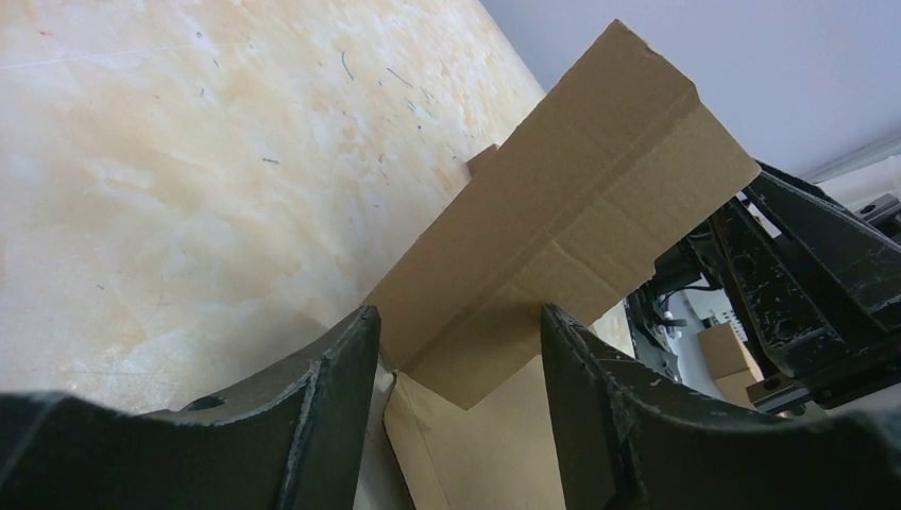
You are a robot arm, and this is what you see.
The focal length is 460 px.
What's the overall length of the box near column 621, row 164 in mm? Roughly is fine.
roughly 124 millimeters
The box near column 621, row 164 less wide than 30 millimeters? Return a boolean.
false
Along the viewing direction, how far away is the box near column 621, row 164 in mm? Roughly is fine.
roughly 126 millimeters
